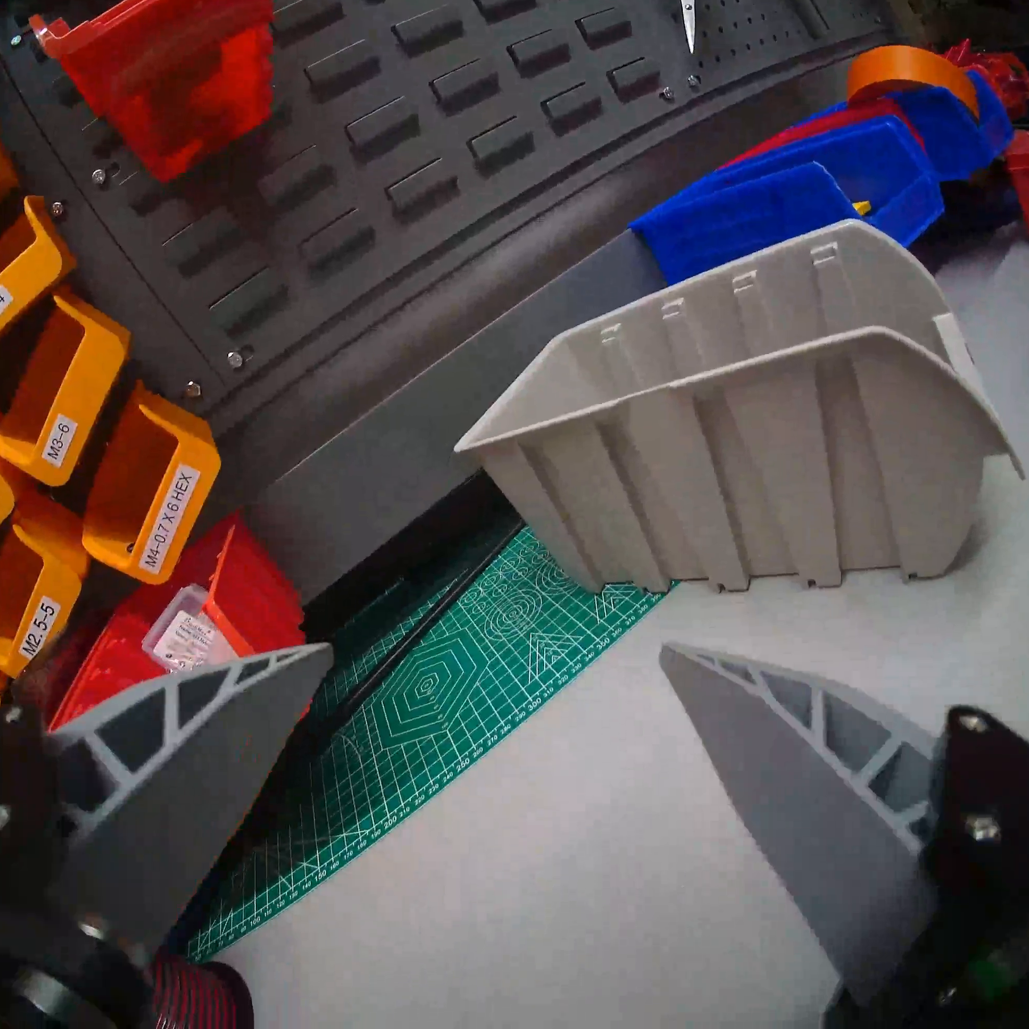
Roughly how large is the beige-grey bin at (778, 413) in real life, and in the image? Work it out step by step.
True size ~ 23.0 cm
Opposite edges: (543, 543), (970, 359)
Size in pixels = sqrt((970 - 543)**2 + (543 - 359)**2) = 465 px
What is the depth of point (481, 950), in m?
0.18
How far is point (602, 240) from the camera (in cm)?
40.7
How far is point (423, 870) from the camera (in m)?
0.22
